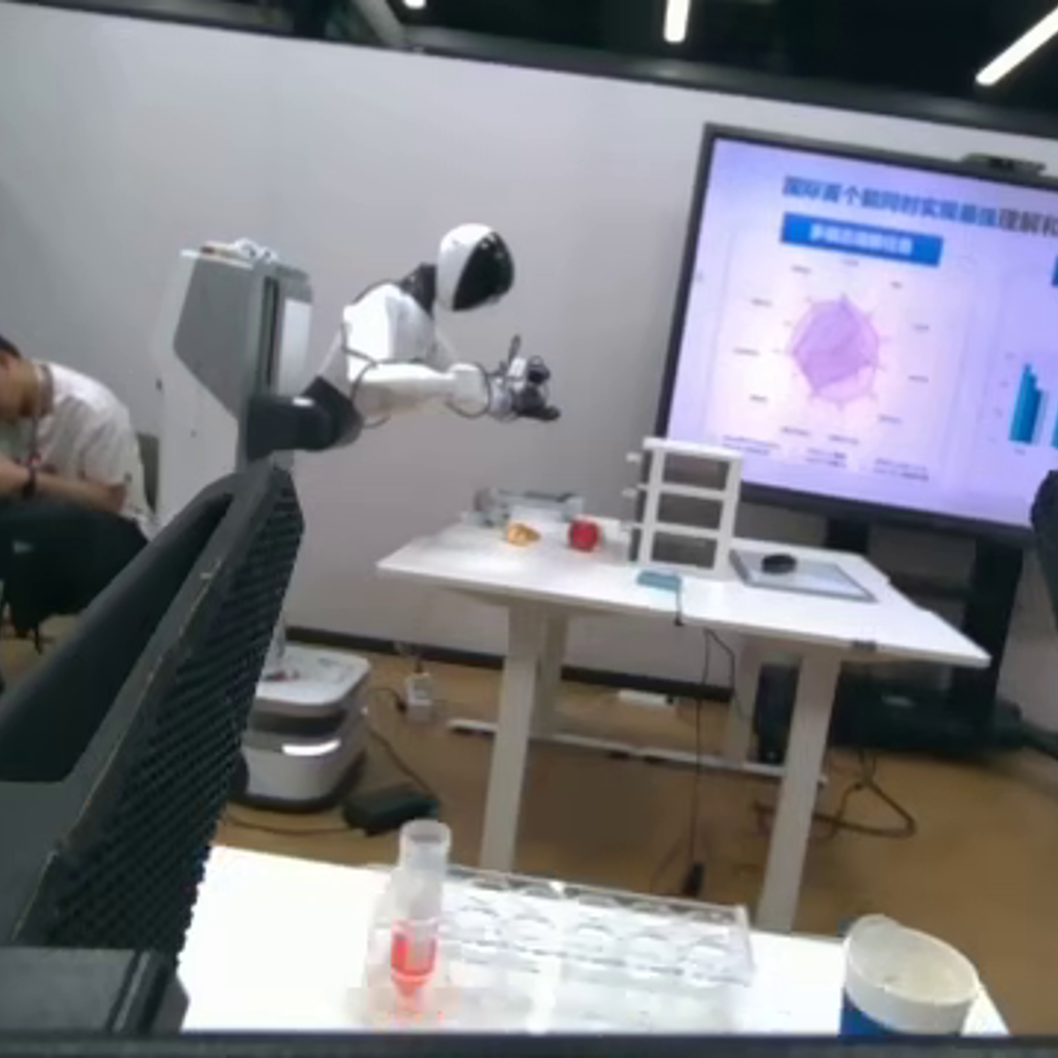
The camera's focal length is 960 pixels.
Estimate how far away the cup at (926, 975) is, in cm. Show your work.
Actual span ≈ 7.9 cm
Opposite edges: (847, 975), (977, 975)
Span in pixels = 977 - 847 = 130 px
Distance = focal length × actual span / span in pixels = 960 × 7.9 / 130 = 58.3 cm
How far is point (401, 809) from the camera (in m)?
2.328
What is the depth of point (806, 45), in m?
5.072
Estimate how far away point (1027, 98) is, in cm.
502.5
